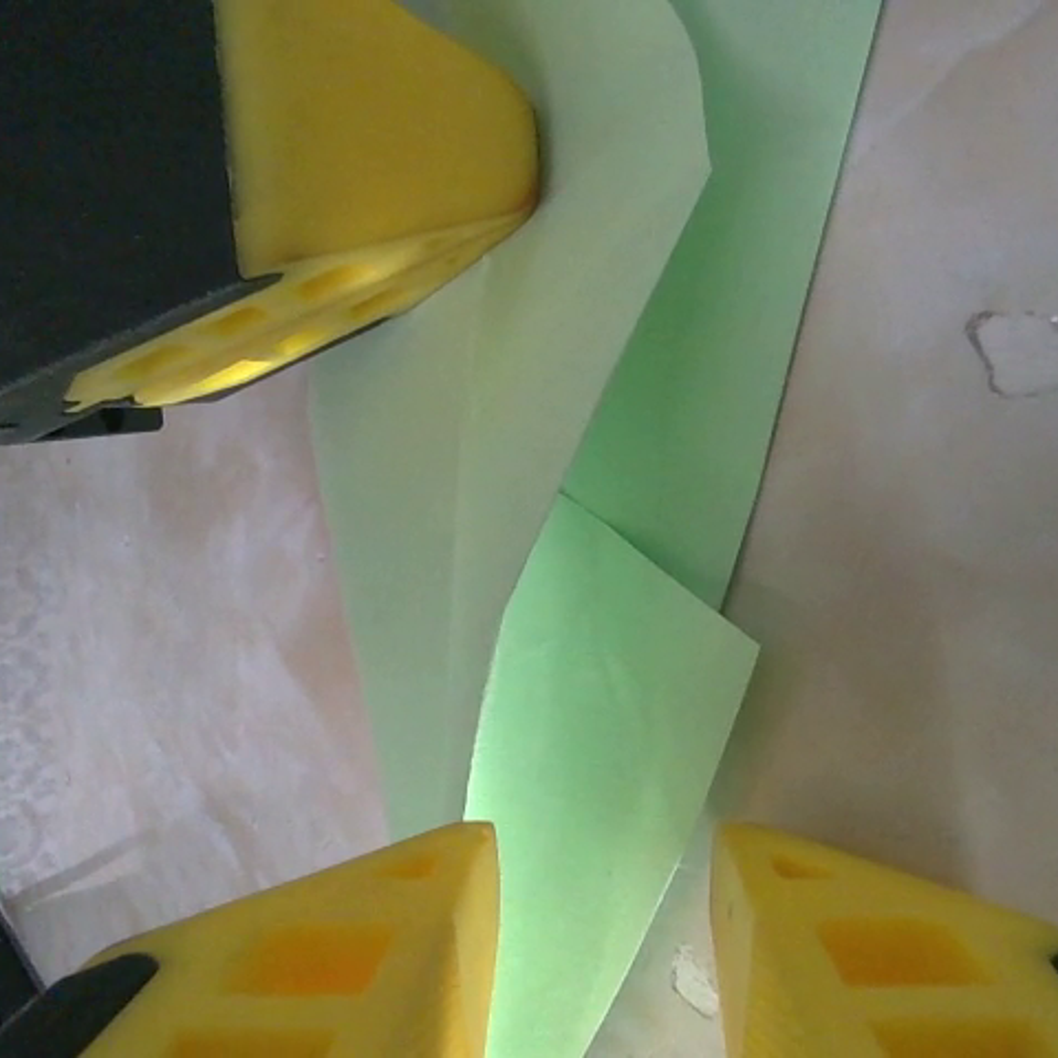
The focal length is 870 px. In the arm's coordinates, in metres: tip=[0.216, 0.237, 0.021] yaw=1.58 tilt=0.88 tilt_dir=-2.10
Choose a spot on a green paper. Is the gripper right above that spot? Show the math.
Green paper: pixel (618, 677)
Where the gripper would land: (679, 836)
Offset right in the picture ≈ -0.010 m
Offset up in the picture ≈ 0.017 m
Picture right, in the arm's axes = (cos(yaw), sin(yaw)) = (cos(1.58), sin(1.58)) = (-0.009, 1.000)
Picture up, in the arm's axes = (-sin(yaw), cos(yaw)) = (-1.000, -0.009)
Move = offset right * picture right + offset up * picture up = -0.010 * (-0.009, 1.000) + 0.017 * (-1.000, -0.009) = (-0.017, -0.010) m
New position = tip + move = (0.216, 0.237) + (-0.017, -0.010) = (0.199, 0.227) m
Distance to move = sqrt((-0.017)^2 + (-0.010)^2) = 0.01972 m
Lined up (within 0.02 m)? 0.01972 < 0.02, so yes
